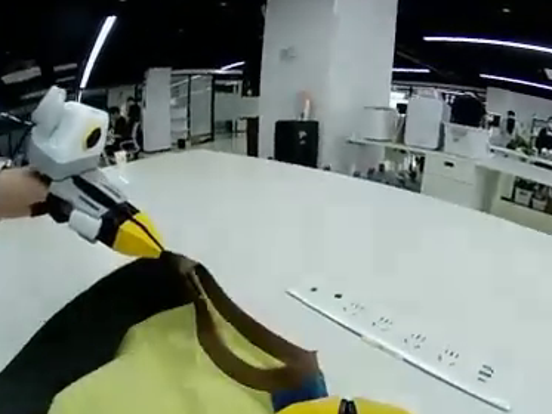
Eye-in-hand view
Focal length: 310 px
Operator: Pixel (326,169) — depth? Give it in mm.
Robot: I'd estimate 2806 millimetres.
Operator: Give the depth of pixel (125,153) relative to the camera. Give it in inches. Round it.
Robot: It's 60 inches away.
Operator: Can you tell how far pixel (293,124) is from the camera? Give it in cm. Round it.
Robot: About 266 centimetres.
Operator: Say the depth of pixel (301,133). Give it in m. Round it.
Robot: Close to 2.66 metres.
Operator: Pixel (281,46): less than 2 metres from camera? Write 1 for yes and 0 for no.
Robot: 0
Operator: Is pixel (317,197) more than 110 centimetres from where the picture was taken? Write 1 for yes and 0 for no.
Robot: 0
